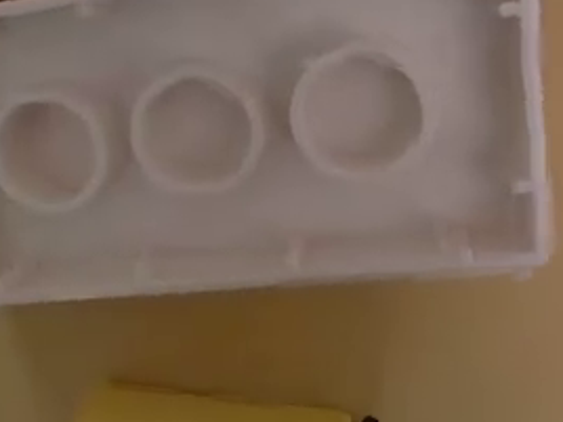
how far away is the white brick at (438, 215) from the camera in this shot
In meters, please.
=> 0.081
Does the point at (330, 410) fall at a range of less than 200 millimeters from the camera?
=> yes
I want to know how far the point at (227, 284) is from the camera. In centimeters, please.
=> 8.3
